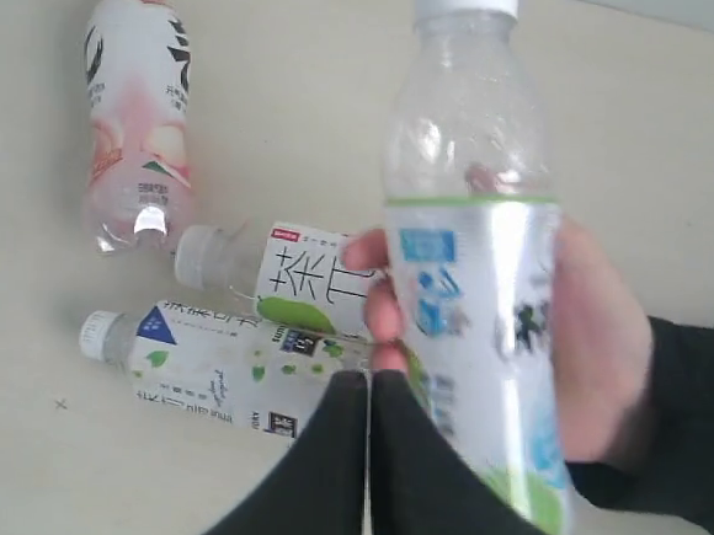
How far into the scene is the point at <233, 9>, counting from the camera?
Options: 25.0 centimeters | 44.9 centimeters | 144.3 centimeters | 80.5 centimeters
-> 44.9 centimeters
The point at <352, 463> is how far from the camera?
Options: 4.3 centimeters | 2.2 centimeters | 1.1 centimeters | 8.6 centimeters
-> 8.6 centimeters
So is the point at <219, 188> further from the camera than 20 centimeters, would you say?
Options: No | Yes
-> Yes
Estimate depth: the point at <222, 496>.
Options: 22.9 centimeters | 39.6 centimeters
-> 39.6 centimeters
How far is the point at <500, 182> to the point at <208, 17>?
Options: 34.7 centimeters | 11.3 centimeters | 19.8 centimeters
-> 34.7 centimeters
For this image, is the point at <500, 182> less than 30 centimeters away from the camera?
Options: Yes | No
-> Yes
